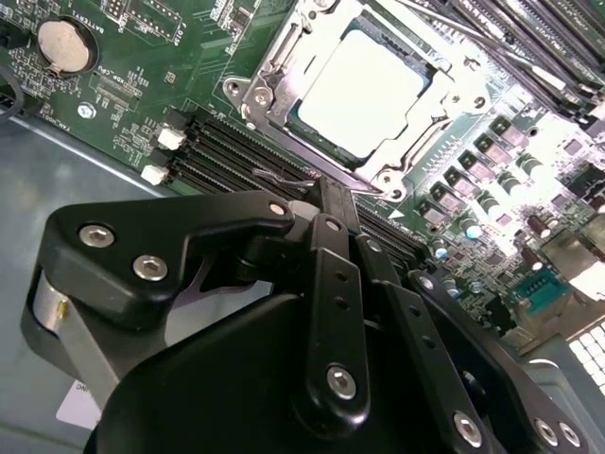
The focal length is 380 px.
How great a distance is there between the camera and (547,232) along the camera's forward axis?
0.628ft

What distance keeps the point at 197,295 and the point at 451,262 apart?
0.16 meters

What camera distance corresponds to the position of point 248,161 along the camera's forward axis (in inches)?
7.24

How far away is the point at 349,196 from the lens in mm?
155

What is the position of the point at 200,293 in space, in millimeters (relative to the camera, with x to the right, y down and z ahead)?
(-27, 19, 102)

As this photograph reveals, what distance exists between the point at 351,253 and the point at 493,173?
10.4 cm

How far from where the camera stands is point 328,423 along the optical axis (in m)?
0.06

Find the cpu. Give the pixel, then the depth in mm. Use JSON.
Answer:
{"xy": [364, 85], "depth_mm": 157}

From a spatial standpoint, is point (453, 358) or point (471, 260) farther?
point (471, 260)

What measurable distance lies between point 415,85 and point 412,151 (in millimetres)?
31

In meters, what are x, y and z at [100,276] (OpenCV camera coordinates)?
(-0.037, 0.010, 0.068)

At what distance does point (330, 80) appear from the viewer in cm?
15.7

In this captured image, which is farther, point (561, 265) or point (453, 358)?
point (561, 265)

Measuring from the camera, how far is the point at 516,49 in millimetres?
154

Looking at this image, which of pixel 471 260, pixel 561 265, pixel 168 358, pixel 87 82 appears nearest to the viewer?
pixel 168 358

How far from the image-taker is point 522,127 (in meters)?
0.17

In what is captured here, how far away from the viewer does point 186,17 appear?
15.2cm

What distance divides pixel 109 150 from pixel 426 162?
0.16m
